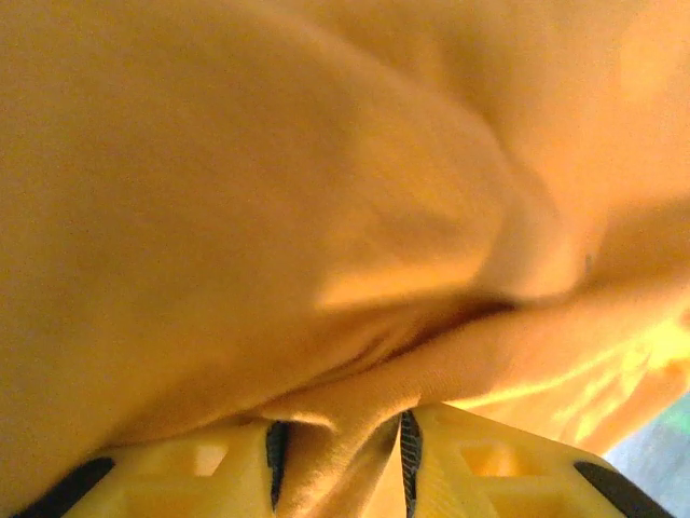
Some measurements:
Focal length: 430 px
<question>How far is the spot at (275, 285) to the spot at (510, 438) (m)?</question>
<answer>0.048</answer>
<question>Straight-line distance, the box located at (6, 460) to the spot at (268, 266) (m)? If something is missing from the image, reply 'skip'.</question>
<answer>skip</answer>
